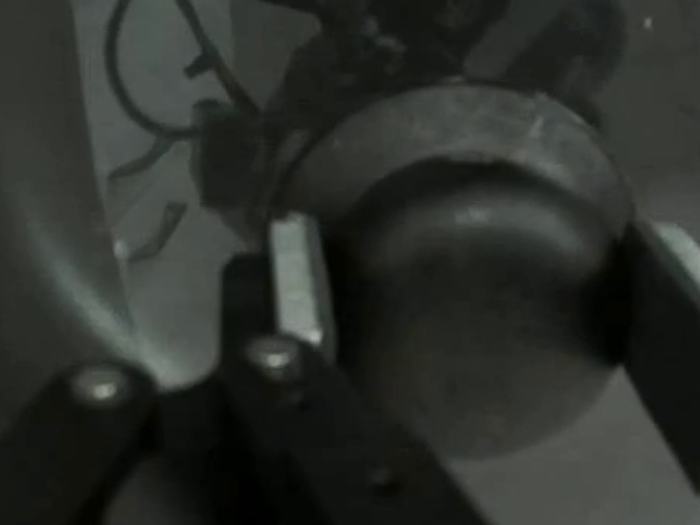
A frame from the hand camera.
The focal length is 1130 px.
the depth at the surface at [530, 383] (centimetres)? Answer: ~16.5cm
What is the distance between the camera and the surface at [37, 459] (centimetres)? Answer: ~10.7cm
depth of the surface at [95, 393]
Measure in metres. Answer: ~0.116m
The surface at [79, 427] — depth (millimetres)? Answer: ~111mm
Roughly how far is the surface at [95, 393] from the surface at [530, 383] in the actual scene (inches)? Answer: ~2.8in
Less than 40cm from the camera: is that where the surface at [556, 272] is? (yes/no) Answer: Yes
